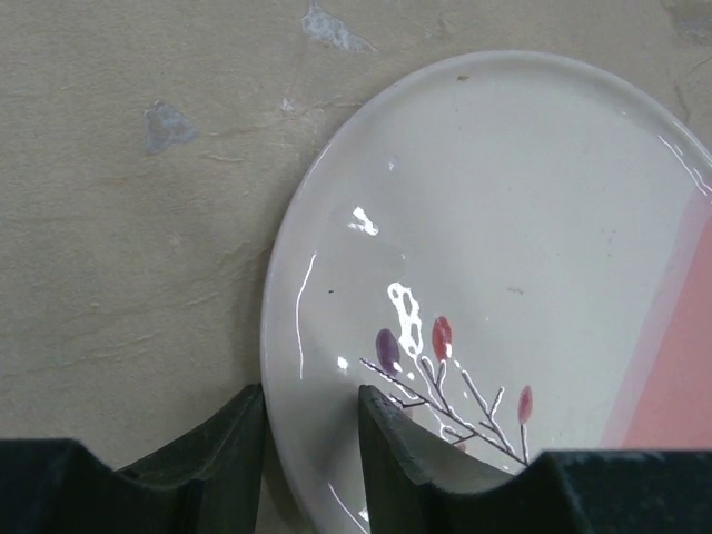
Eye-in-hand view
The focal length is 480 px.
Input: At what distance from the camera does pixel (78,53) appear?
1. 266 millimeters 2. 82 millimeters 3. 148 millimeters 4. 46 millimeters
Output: 3
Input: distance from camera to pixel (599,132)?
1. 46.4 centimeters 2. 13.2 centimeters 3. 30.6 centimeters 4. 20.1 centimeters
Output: 4
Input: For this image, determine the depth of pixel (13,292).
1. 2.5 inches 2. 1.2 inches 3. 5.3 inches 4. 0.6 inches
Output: 3
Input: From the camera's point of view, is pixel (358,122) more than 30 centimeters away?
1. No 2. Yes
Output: 1
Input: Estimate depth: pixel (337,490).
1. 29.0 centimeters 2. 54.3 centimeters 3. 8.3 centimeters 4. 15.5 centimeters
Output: 4
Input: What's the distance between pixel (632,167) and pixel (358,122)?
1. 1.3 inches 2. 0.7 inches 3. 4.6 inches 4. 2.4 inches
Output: 3
